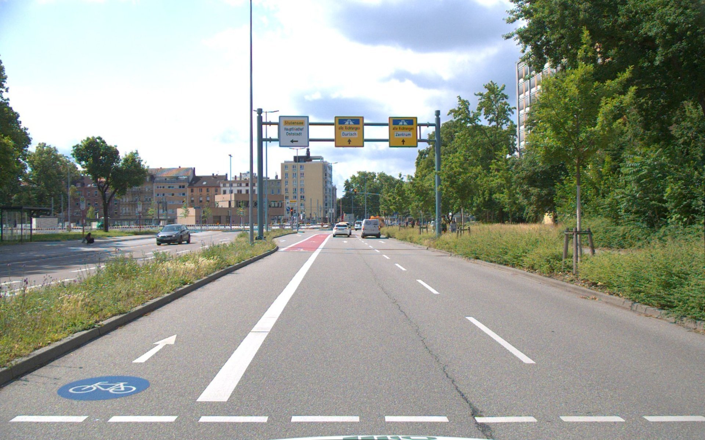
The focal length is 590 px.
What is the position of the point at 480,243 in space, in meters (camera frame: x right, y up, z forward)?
(4.46, -0.93, 21.68)

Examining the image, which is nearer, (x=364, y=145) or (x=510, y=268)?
(x=510, y=268)

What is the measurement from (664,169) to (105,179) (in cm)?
6311

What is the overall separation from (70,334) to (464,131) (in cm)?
6198

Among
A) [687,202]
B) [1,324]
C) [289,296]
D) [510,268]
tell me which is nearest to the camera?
[1,324]

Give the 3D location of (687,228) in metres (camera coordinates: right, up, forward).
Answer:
(11.13, -0.38, 20.03)

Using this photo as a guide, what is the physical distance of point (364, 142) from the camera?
1396 inches

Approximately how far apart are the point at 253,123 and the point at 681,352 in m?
25.3

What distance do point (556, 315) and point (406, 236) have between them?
1438 inches

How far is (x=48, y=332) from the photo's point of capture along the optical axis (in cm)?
669

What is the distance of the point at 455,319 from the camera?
8976 millimetres

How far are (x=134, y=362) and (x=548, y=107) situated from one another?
1170cm

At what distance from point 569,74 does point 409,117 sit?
21493 mm

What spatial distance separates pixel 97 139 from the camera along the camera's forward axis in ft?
225

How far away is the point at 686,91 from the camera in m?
23.4

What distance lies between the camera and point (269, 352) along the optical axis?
675cm

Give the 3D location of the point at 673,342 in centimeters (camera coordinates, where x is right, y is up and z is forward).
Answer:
(400, -152, 751)

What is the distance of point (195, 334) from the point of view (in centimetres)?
765

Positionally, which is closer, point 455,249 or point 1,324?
point 1,324

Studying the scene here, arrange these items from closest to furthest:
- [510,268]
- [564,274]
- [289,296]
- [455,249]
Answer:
1. [289,296]
2. [564,274]
3. [510,268]
4. [455,249]

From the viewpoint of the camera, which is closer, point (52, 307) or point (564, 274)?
point (52, 307)

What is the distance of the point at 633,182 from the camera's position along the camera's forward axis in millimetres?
24363

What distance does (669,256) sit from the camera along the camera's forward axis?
9.92 m
